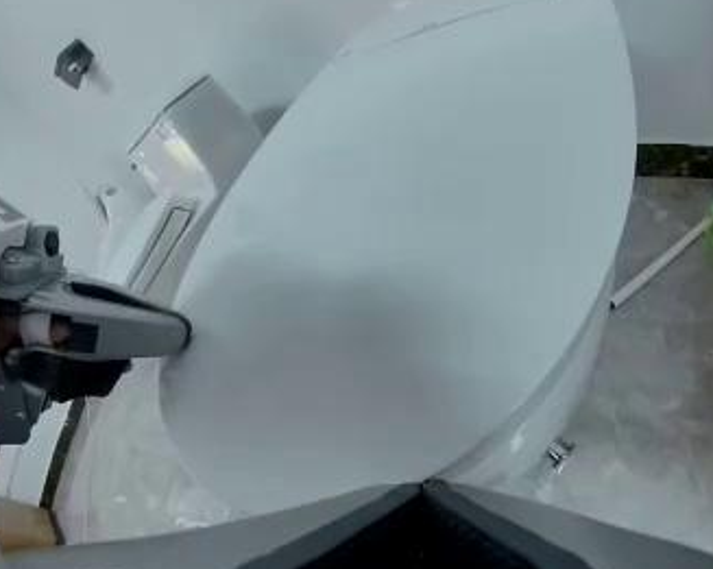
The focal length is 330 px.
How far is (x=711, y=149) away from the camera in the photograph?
43.6 centimetres

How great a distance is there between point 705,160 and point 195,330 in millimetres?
951

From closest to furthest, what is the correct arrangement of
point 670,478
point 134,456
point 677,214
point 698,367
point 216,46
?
point 670,478, point 698,367, point 677,214, point 216,46, point 134,456

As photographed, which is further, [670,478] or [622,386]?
[622,386]

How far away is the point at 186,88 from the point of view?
0.729 meters

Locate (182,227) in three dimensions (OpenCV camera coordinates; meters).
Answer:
(-0.418, -0.139, 0.772)

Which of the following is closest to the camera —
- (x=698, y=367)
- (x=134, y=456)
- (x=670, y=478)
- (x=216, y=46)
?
(x=670, y=478)

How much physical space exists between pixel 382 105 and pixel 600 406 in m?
0.525

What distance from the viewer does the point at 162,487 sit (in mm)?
966

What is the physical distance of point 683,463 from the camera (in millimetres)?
288

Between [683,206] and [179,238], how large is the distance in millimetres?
1142

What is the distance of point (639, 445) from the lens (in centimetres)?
34.2

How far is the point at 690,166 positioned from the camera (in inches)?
19.51

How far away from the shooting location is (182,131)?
0.744 meters

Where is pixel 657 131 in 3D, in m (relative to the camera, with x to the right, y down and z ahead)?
(0.619, -0.356, 0.499)

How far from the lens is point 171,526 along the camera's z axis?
2.773ft

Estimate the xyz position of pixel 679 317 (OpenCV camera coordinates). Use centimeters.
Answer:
(55.2, 4.3, 40.0)

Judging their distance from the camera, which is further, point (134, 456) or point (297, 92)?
point (134, 456)

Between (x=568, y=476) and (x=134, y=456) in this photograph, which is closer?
(x=568, y=476)

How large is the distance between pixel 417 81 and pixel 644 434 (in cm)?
56.2

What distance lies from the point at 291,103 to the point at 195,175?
0.352m

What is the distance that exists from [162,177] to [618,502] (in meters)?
1.313

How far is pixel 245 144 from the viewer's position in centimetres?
86.0
